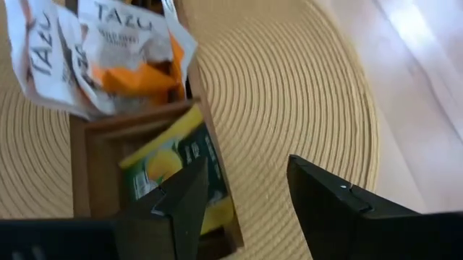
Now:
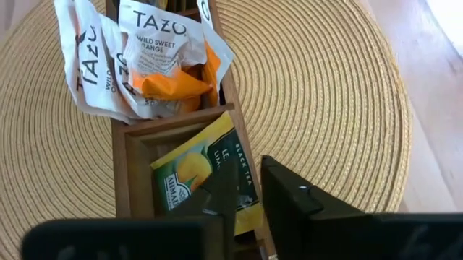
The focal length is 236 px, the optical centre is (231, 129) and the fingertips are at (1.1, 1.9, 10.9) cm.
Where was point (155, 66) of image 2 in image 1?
[119, 59]
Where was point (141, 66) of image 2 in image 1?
[103, 59]
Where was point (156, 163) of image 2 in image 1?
[124, 162]
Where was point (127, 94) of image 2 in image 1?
[87, 88]
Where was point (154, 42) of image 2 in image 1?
[118, 36]
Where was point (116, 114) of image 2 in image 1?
[74, 108]
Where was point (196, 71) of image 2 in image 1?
[163, 67]
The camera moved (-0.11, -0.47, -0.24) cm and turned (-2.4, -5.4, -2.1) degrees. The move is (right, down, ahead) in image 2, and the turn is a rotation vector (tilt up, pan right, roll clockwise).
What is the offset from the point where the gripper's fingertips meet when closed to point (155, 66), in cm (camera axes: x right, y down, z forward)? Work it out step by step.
In image 1: (119, 59)
Lens distortion: too large to triangulate
Depth ≈ 14.0 cm
Right of the camera = (x - centre x) · depth / focal length = (155 - 231) · 14.0 / 236 = -4.5 cm
Down from the camera = (y - centre y) · depth / focal length = (66 - 129) · 14.0 / 236 = -3.7 cm
Offset = (right, down, depth) - fingertips = (-4.5, -3.7, 14.0) - (1.1, 1.9, 10.9) = (-5.6, -5.6, 3.1) cm
If I closed now, would that point be between the fingertips? no
